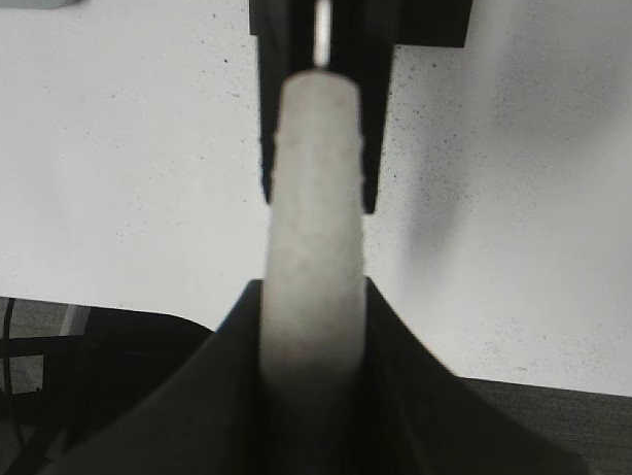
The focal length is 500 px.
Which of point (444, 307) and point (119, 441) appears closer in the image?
point (119, 441)

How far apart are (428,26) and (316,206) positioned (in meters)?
0.115

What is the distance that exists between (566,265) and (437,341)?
79 mm

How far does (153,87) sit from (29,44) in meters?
0.052

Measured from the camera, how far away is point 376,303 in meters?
0.109

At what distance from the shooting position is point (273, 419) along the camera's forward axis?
93 mm

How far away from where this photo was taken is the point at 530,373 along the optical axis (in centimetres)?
29.1

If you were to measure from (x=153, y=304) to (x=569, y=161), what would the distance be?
22.5 centimetres

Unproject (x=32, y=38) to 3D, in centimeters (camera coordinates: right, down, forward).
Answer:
(-11.5, -8.0, 20.3)

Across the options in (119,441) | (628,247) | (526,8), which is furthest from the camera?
(628,247)

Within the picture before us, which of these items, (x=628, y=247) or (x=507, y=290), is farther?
(x=507, y=290)

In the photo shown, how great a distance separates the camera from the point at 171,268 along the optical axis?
0.273 metres

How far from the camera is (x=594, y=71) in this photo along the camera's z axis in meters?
0.185

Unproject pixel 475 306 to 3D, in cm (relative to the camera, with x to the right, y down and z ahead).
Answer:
(8.2, 3.6, 26.5)

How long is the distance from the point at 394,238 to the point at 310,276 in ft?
0.508

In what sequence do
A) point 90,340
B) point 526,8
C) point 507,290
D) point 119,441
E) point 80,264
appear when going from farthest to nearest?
point 90,340 → point 80,264 → point 507,290 → point 526,8 → point 119,441

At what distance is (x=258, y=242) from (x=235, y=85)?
8.2 centimetres

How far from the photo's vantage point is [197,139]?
22.3 centimetres

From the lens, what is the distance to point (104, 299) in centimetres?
29.3

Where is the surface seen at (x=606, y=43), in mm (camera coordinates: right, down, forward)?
(104, -69, 179)

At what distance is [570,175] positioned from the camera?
21.3 centimetres

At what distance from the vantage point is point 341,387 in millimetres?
92
